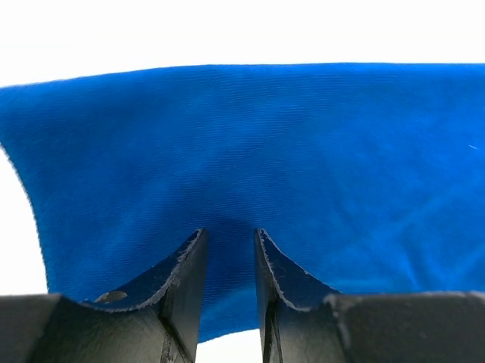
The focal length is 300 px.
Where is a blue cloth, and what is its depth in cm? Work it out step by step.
Location: (356, 160)
Edges: (241, 66), (245, 328)
Size in pixels = sqrt((245 - 241)^2 + (328 - 66)^2) = 262 px
True size ≈ 14.5 cm
Distance from the camera = focal length * true size / size in pixels = 300 * 14.5 / 262 = 16.6 cm
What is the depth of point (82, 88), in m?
0.135
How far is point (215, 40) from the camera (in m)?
0.144
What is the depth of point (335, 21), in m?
0.151
